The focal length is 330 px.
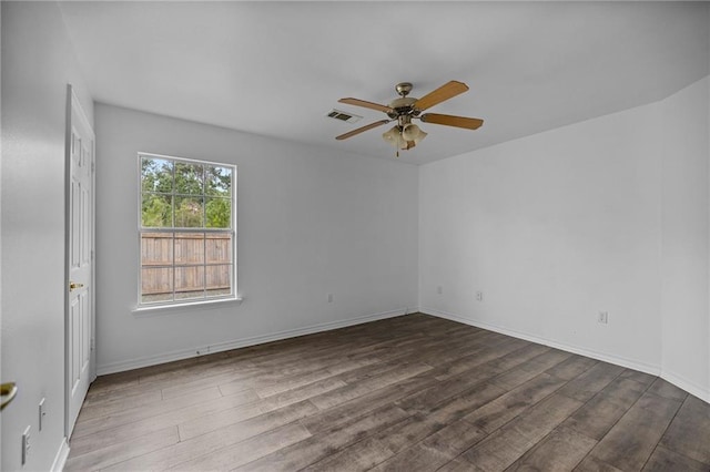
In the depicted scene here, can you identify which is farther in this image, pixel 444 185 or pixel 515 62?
pixel 444 185

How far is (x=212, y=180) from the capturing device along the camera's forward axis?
147 inches

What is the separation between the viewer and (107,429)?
2.18 metres

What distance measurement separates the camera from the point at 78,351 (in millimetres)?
2383

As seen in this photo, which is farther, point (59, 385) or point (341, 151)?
point (341, 151)

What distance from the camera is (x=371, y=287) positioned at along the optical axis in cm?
509

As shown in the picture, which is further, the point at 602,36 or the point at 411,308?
the point at 411,308

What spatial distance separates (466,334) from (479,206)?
1.81 metres

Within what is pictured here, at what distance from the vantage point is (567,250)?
3.75 metres

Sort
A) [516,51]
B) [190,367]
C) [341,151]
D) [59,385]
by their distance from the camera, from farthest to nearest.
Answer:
[341,151] > [190,367] > [516,51] > [59,385]

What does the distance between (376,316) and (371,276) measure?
0.64 m

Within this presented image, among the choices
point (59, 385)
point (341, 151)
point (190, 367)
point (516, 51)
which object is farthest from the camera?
point (341, 151)

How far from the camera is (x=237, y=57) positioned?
231 centimetres

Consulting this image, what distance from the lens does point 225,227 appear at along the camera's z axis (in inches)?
151

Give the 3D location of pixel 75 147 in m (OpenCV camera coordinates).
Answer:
(-2.02, -0.64, 2.36)

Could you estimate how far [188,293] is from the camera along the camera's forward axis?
3586 millimetres

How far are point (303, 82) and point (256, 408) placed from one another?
261cm

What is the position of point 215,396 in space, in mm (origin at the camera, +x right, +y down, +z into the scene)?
(-1140, 1313, 2662)

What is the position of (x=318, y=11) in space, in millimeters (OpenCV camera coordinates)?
(-207, -1291, 1868)

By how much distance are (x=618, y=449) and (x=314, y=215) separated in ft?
12.1

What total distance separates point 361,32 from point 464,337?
3.65 meters

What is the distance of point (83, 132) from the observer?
8.34 feet

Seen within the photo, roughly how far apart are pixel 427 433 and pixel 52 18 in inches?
128
